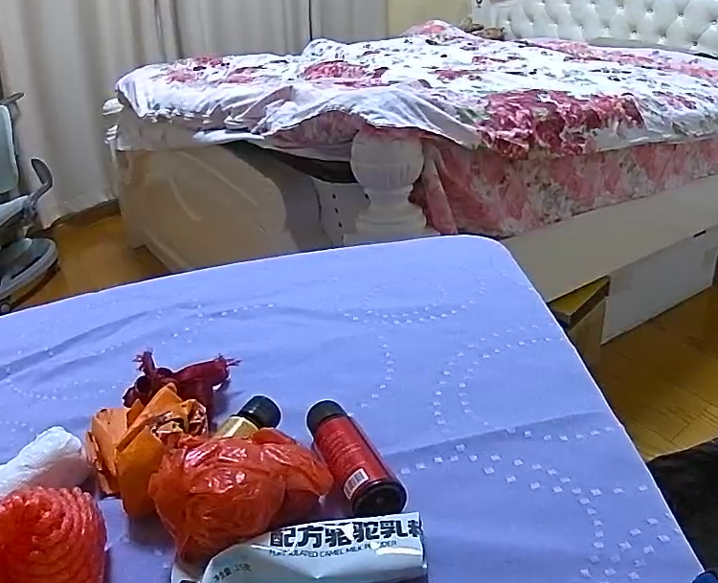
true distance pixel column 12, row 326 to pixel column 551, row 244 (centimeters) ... 86.8
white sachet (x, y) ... column 319, row 549
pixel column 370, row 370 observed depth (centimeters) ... 32.8
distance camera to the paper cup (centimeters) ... Not found.
